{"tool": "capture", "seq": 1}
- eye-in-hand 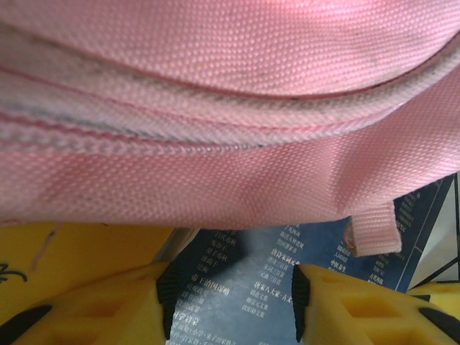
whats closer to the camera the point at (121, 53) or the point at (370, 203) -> the point at (121, 53)
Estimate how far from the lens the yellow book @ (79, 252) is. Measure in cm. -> 7.8cm
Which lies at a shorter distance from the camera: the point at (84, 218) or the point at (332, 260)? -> the point at (84, 218)
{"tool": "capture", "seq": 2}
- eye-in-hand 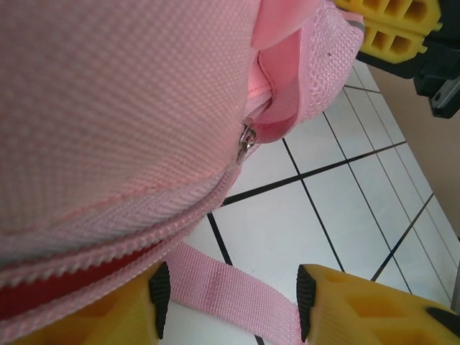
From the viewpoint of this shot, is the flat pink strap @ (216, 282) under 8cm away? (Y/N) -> N
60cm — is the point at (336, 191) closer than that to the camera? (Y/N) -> Y
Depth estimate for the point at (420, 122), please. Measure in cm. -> 55.6cm
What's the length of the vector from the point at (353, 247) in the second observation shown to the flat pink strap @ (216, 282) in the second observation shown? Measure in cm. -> 14.9cm
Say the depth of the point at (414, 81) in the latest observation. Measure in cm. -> 21.1cm
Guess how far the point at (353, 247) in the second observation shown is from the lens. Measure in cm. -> 23.4cm
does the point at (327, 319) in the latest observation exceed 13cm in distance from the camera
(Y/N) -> N
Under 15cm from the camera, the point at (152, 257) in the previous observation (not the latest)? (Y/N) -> Y
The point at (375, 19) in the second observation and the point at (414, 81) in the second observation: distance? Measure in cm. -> 7.5cm
